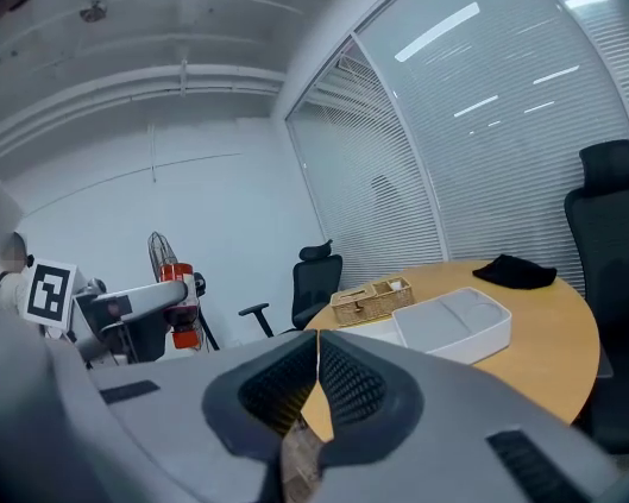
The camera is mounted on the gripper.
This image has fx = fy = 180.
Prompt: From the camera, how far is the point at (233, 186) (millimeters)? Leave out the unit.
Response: 1472

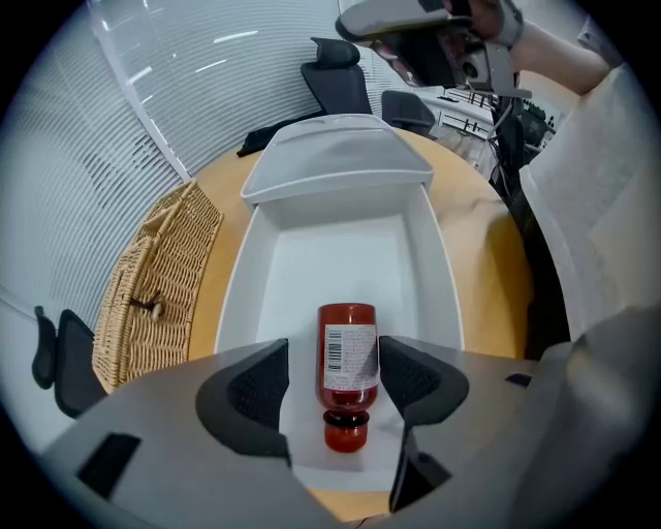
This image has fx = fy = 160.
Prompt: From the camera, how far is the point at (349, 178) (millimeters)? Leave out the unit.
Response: 123

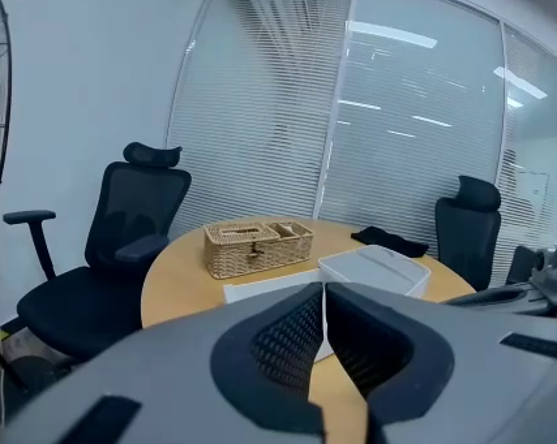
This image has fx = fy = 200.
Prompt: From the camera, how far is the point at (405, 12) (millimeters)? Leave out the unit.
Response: 582

